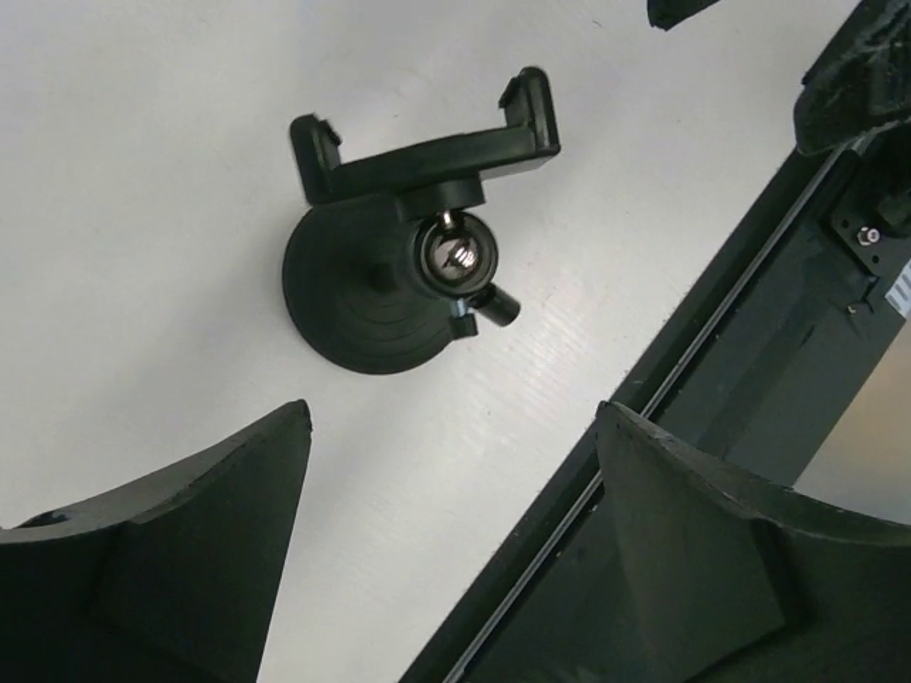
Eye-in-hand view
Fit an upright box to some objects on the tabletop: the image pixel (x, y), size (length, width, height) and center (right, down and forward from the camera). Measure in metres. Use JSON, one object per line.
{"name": "black phone holder", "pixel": [387, 266], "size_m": [0.099, 0.088, 0.193], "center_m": [-0.030, -0.025, 0.243]}

